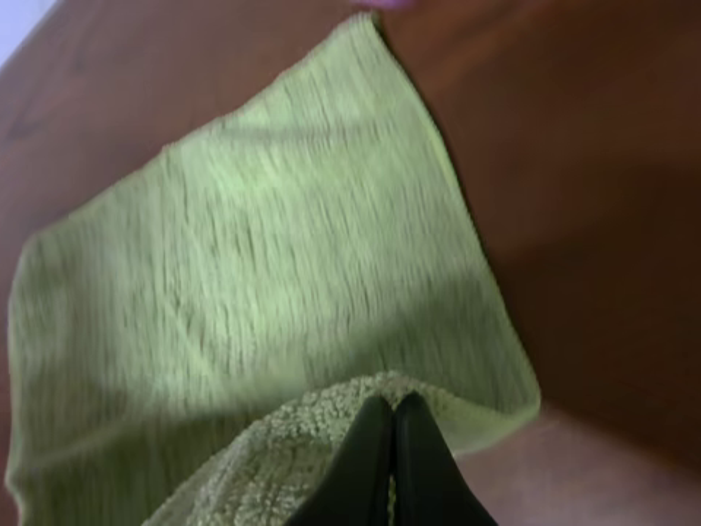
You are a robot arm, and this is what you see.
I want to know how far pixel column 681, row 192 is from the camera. 13.6cm
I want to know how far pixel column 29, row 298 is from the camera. 34.3cm
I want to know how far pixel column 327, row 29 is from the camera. 24.0cm
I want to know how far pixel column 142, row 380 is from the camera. 25.6cm
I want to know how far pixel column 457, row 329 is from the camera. 16.6cm
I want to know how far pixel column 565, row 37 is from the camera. 16.7cm
